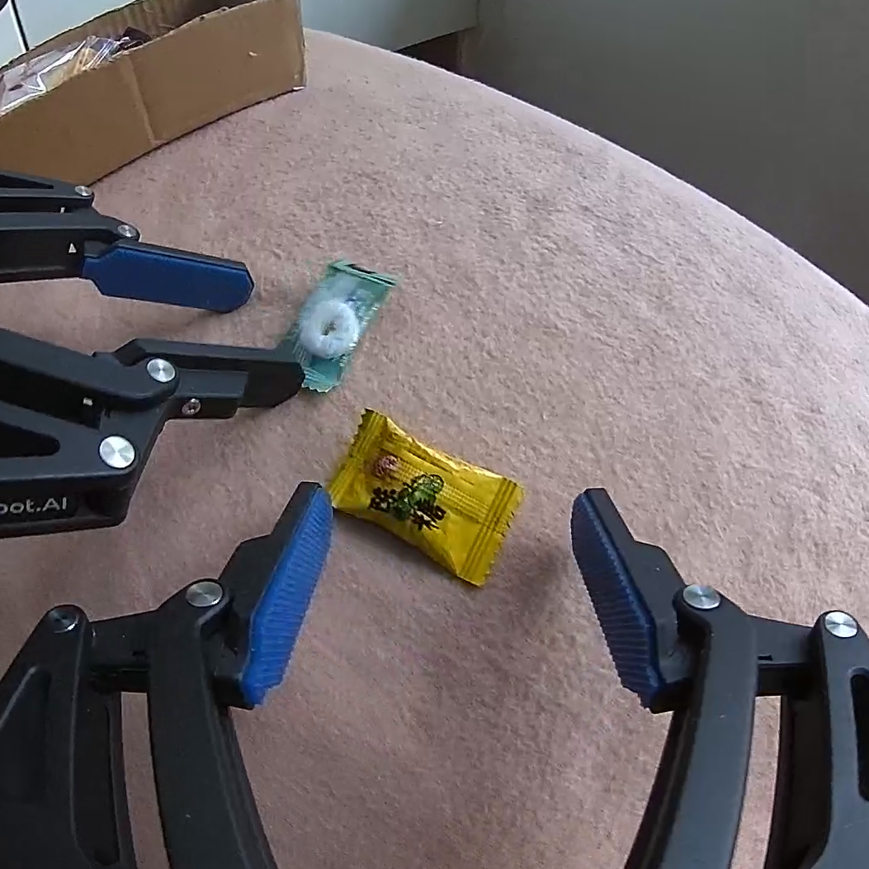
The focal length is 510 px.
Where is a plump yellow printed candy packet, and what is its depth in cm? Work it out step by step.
Location: (446, 506)
Edges: (345, 456), (503, 538)
Apparent size = √((503 - 345)² + (538 - 456)²) = 178 px
Actual size ≈ 4.6 cm
Distance from the camera = focal length × actual size / apparent size = 510 × 4.6 / 178 = 13.2 cm
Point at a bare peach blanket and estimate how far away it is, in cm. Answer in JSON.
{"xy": [583, 323], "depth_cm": 16.6}
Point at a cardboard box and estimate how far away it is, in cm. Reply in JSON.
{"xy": [226, 48], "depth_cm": 20.8}
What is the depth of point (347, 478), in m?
0.129
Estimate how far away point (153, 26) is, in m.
0.279
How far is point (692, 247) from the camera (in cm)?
19.1
